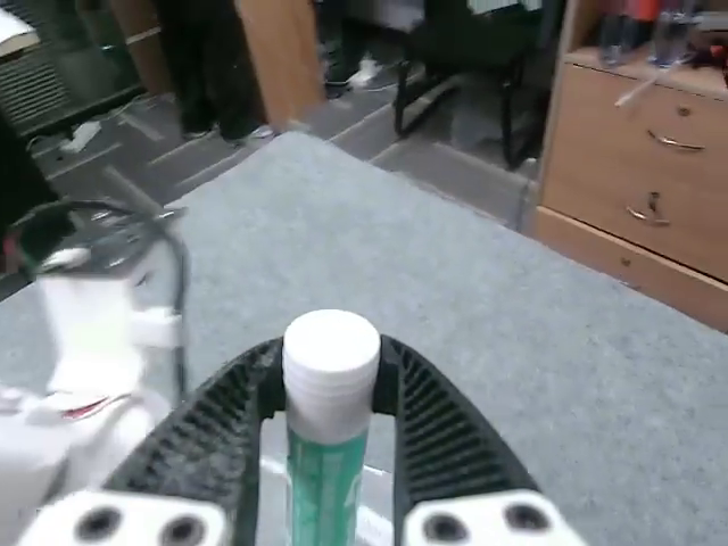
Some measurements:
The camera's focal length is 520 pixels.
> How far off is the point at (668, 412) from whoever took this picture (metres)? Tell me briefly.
The point at (668, 412) is at a depth of 0.392 m.
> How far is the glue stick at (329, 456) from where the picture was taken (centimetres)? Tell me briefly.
Looking through the camera, the glue stick at (329, 456) is about 12.6 cm away.
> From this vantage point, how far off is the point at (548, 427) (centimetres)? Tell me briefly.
Along the camera's viewing axis, the point at (548, 427) is 39.5 cm out.
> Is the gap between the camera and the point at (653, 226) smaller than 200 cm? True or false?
true
